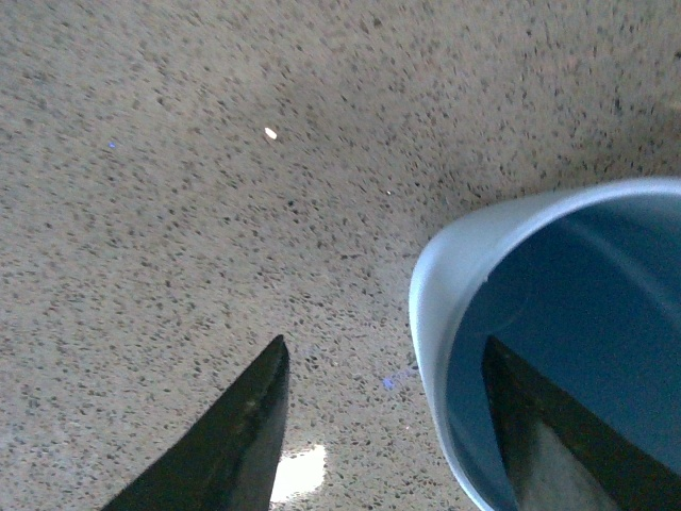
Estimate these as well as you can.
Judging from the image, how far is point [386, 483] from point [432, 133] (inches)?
About 6.1in.

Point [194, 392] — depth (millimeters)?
About 189mm.

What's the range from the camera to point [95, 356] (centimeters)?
About 18.8cm.

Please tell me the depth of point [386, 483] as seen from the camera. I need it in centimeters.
About 19.2cm.

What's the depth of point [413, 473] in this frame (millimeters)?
About 191mm.

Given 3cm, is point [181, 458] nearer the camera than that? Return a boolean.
False

